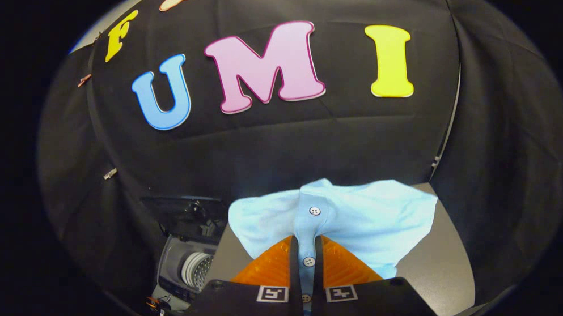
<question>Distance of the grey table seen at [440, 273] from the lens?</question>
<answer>11.5 centimeters</answer>
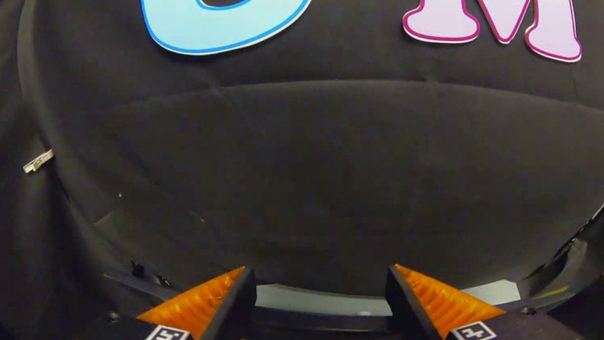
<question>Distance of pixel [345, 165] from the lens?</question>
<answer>42.0 centimeters</answer>
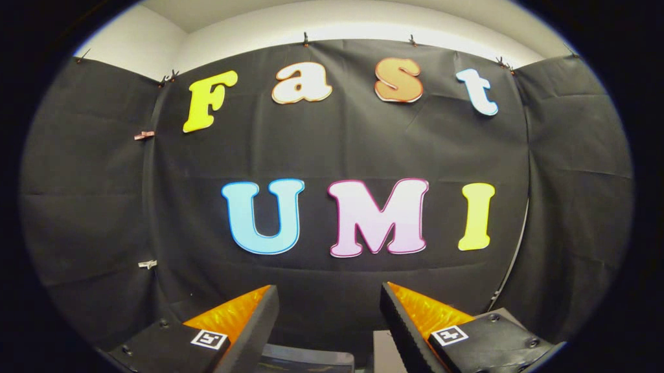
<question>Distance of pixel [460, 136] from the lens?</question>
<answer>69.8 centimeters</answer>
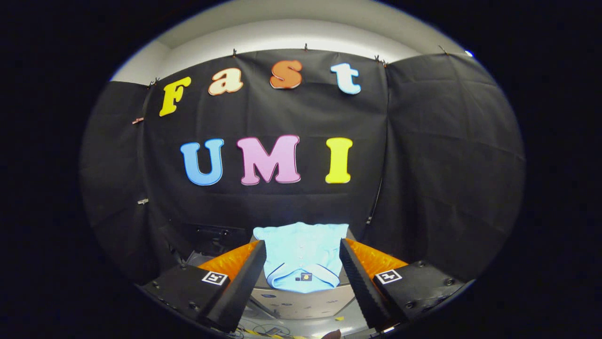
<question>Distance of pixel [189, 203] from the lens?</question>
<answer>81.0 centimeters</answer>
